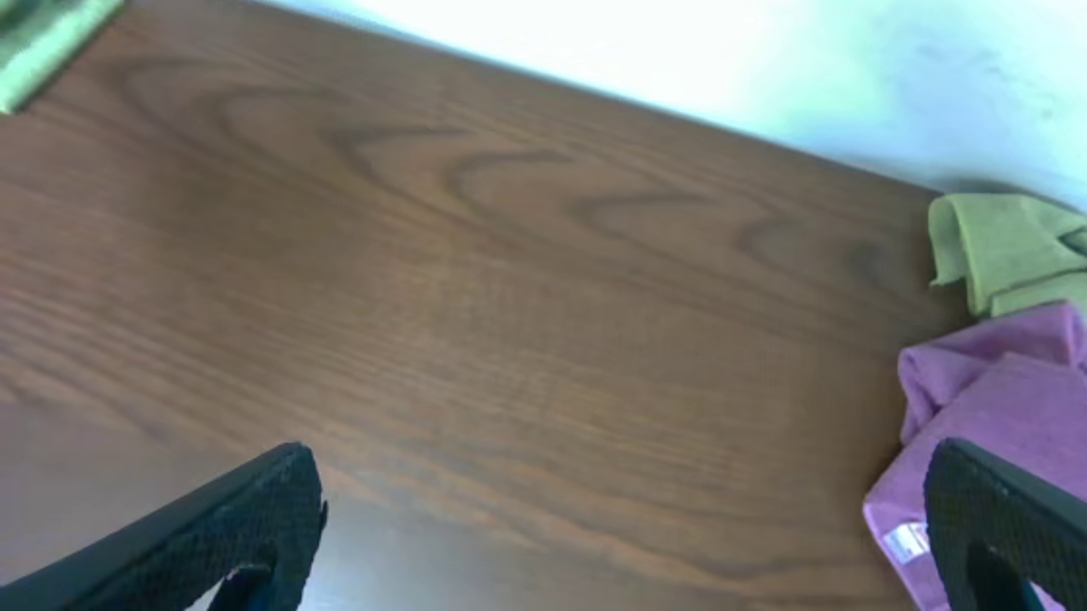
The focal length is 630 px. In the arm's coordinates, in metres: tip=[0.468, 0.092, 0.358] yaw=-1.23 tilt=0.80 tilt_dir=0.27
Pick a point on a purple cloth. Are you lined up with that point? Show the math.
Purple cloth: pixel (1045, 457)
Where the gripper would land if lowered vertically: (575, 499)
Gap right in the picture ~ 0.297 m
Gap up in the picture ~ 0.025 m
Picture right, in the arm's axes = (cos(yaw), sin(yaw)) = (cos(-1.23), sin(-1.23)) = (0.334, -0.942)
Picture up, in the arm's axes = (-sin(yaw), cos(yaw)) = (0.942, 0.334)
Move = gap right * picture right + gap up * picture up = 0.297 * (0.334, -0.942) + 0.025 * (0.942, 0.334) = (0.123, -0.271) m
Target = tip + move = (0.468, 0.092) + (0.123, -0.271) = (0.591, -0.179) m
Distance to move = sqrt(0.123**2 + (-0.271)**2) = 0.298 m
Lined up (within 0.02 m)? 0.298 >= 0.02, so no
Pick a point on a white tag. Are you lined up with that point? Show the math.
White tag: pixel (900, 538)
Where the gripper would land if lowered vertically: (575, 499)
Gap right in the picture ~ 0.223 m
Gap up in the picture ~ -0.025 m
Picture right, in the arm's axes = (cos(yaw), sin(yaw)) = (cos(-1.23), sin(-1.23)) = (0.334, -0.942)
Picture up, in the arm's axes = (-sin(yaw), cos(yaw)) = (0.942, 0.334)
Move = gap right * picture right + gap up * picture up = 0.223 * (0.334, -0.942) + (-0.025) * (0.942, 0.334) = (0.051, -0.218) m
Target = tip + move = (0.468, 0.092) + (0.051, -0.218) = (0.519, -0.126) m
Distance to move = sqrt(0.051**2 + (-0.218)**2) = 0.224 m
Lined up (within 0.02 m)? 0.224 >= 0.02, so no
